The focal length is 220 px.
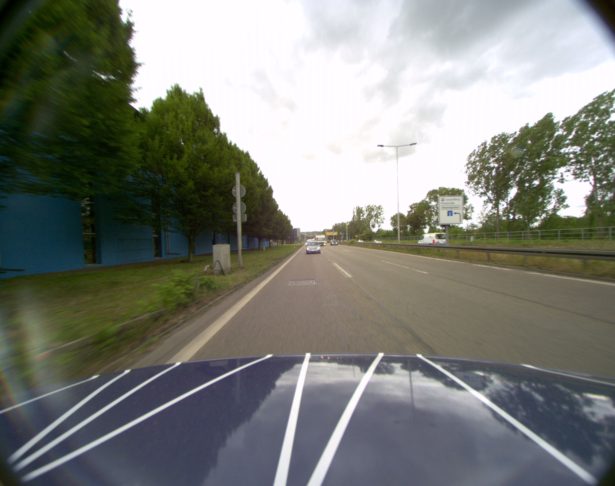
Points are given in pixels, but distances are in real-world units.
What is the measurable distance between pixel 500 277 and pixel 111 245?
24176mm

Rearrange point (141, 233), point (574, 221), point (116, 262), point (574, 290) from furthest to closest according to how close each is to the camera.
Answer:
point (574, 221)
point (141, 233)
point (116, 262)
point (574, 290)

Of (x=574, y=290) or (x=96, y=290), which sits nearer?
(x=574, y=290)

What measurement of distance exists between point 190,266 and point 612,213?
41425 millimetres

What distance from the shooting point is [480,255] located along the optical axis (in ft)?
40.0

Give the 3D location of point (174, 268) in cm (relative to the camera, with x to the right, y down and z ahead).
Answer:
(-909, 152, 1460)

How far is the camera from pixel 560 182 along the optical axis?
25.0 meters

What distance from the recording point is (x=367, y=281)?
29.2 ft

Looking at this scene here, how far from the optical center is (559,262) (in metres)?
7.94

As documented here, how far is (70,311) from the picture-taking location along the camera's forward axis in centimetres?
544

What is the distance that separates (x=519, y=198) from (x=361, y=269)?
35.2 metres

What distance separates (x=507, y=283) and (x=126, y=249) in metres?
24.4

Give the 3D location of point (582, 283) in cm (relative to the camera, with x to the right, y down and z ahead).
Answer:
(874, 120, 688)

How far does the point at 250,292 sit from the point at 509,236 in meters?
45.9

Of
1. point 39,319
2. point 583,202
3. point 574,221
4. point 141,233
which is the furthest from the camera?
point 574,221

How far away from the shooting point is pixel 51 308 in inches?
228

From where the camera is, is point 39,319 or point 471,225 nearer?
point 39,319

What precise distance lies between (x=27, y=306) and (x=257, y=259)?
14076 mm

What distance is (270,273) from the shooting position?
12.4 m

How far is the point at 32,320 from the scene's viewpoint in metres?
4.95

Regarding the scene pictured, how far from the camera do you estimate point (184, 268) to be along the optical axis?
14301mm

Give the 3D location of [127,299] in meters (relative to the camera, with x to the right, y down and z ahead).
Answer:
(-5.54, 1.64, 6.59)
